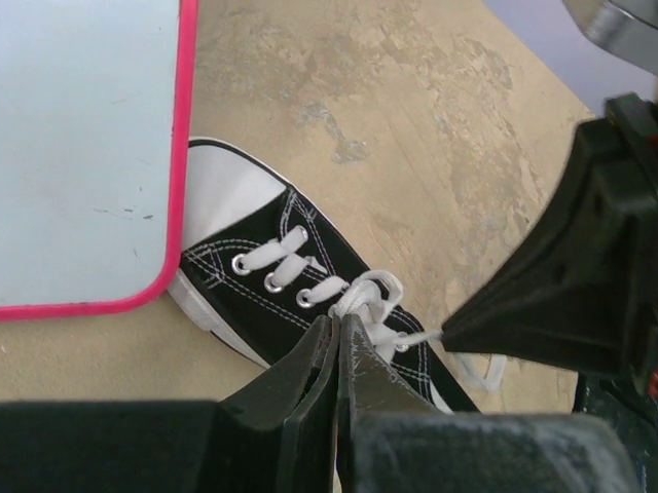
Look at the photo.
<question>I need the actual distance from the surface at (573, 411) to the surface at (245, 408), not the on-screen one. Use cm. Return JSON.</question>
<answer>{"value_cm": 32.1}</answer>
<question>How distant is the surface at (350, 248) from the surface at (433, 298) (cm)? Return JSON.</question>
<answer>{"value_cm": 8.2}</answer>
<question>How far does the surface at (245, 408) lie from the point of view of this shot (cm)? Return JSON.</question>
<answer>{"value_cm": 7.2}</answer>
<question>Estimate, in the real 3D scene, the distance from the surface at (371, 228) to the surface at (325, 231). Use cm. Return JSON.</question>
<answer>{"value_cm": 6.2}</answer>
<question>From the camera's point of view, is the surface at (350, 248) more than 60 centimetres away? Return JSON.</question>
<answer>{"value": false}</answer>
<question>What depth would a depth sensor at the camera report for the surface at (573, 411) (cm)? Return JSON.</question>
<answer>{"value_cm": 31.0}</answer>
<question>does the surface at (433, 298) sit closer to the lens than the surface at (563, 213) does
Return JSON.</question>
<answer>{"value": false}</answer>
